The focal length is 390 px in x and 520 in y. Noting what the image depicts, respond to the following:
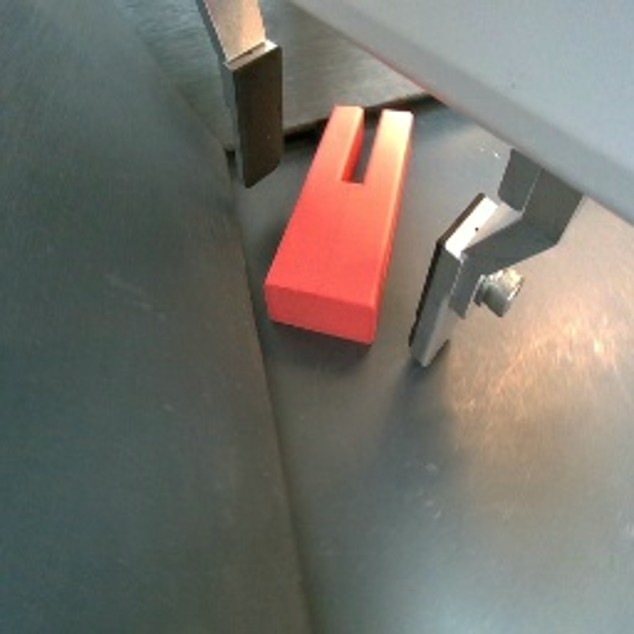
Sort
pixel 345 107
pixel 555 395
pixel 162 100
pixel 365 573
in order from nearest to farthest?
1. pixel 365 573
2. pixel 555 395
3. pixel 162 100
4. pixel 345 107

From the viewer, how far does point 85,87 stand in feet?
0.427

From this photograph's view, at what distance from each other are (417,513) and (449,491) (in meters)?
0.011

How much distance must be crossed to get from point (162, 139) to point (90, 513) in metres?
0.118

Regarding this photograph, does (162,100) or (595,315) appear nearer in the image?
(595,315)

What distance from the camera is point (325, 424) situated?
123mm

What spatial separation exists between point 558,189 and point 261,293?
0.104m

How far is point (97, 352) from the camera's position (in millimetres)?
83

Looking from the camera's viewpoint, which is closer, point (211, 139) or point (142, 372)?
point (142, 372)

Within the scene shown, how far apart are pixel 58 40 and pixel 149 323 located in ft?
0.303

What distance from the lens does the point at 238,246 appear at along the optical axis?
155 mm

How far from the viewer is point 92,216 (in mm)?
102

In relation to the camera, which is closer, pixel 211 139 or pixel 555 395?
pixel 555 395

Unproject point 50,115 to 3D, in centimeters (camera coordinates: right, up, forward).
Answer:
(-7.4, 4.4, 11.0)

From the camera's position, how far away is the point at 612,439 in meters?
0.114

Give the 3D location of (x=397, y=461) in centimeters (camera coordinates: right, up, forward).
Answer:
(2.6, -3.2, 11.5)

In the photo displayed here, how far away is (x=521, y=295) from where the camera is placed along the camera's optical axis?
0.145 meters

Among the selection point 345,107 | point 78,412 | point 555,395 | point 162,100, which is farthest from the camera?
point 345,107

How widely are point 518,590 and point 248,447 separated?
0.073m

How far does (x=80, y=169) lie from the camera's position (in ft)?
0.355

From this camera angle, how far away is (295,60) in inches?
7.78

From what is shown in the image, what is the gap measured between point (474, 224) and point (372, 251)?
4.1cm

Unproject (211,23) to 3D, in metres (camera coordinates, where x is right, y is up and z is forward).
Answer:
(-0.035, 0.079, 0.137)
